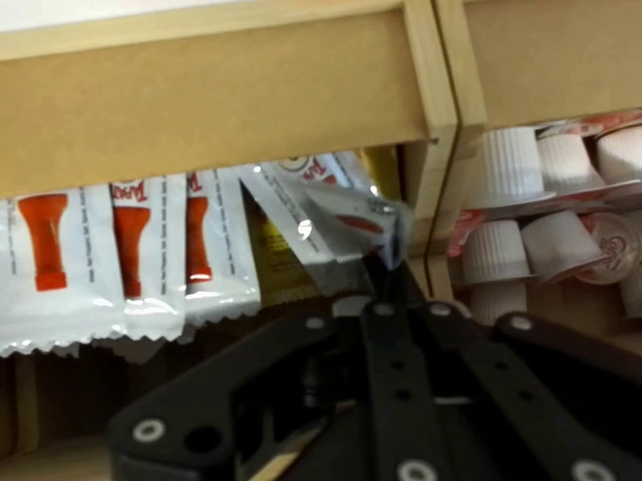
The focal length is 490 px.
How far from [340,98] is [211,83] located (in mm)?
38

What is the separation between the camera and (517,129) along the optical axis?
17.4 cm

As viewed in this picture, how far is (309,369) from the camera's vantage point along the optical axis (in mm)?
118

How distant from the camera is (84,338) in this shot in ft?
0.458

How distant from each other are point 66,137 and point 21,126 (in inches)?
0.55

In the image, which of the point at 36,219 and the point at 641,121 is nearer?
the point at 36,219

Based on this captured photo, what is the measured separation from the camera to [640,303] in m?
0.261

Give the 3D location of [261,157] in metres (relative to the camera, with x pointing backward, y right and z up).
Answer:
(-0.141, -0.017, 0.024)

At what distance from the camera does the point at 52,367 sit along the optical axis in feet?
0.635

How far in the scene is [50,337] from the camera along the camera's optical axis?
0.454 ft

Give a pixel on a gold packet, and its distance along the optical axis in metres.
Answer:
(277,264), 0.167 metres

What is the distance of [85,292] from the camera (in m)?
0.140

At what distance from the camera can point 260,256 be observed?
165 millimetres

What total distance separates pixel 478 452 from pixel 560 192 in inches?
5.67

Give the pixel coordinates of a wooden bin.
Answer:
(167,107)

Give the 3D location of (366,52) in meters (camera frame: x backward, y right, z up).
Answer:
(-0.148, 0.014, 0.056)

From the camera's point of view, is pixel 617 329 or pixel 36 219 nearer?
pixel 36 219

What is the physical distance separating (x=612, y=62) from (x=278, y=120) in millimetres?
101

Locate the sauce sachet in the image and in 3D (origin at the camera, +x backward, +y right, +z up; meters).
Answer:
(359,220), at (-0.162, 0.012, 0.007)
